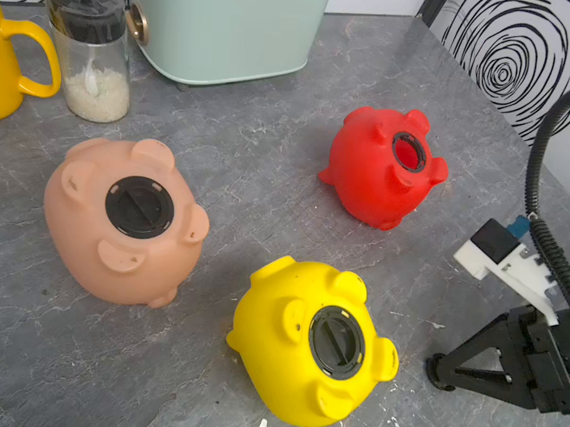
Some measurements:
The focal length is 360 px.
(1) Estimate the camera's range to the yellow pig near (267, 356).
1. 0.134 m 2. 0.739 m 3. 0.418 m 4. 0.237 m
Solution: 4
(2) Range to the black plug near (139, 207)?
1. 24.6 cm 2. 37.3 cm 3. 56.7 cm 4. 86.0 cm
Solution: 1
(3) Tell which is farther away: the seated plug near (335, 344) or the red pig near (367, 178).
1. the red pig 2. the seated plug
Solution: 1
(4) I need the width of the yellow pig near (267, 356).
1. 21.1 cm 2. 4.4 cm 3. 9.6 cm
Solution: 3
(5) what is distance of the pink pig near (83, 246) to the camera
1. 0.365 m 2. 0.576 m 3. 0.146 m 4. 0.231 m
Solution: 4
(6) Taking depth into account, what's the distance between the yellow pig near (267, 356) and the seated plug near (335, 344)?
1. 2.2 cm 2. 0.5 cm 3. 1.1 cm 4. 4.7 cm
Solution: 4
